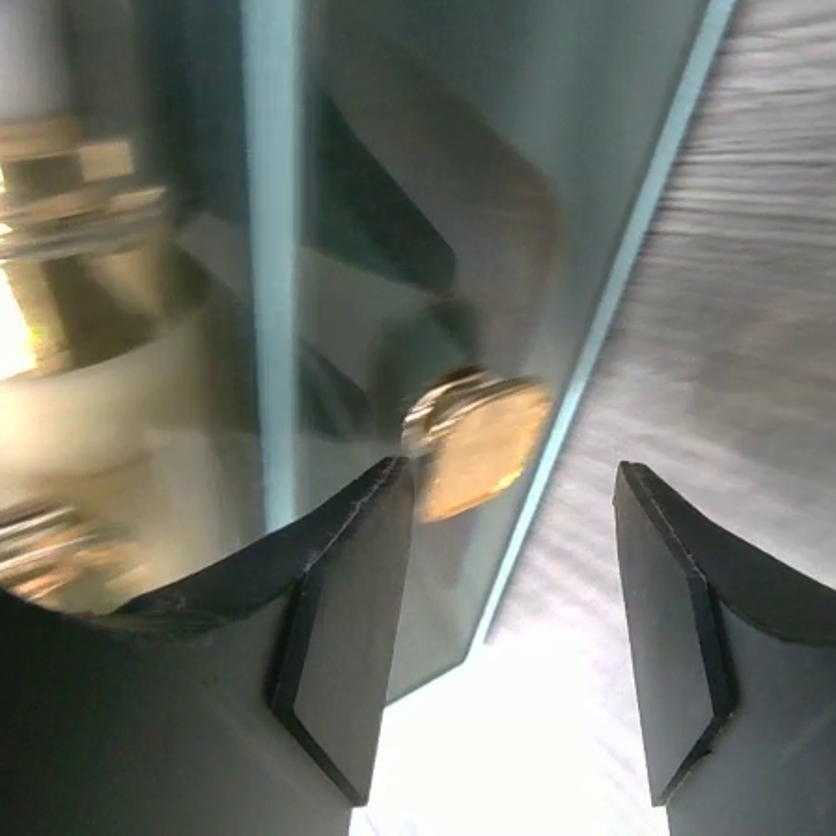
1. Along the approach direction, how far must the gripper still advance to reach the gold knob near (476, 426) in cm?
0.6 centimetres
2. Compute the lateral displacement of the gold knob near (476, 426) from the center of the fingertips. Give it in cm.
0.7 centimetres to the left
